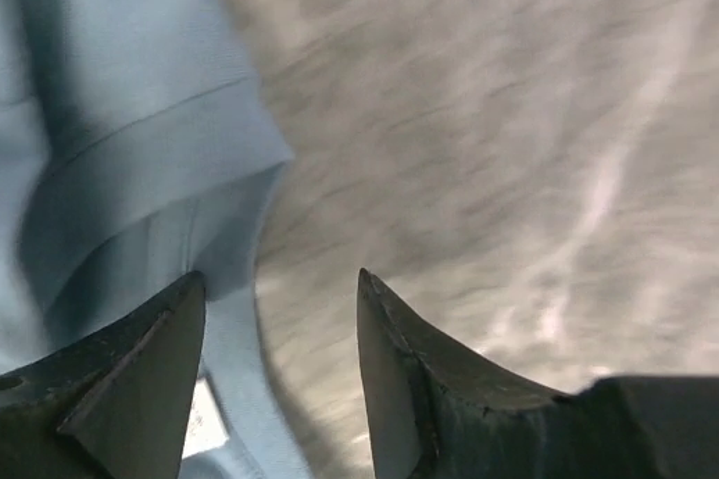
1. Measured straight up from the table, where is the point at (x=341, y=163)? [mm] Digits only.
0
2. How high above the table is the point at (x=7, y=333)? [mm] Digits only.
17
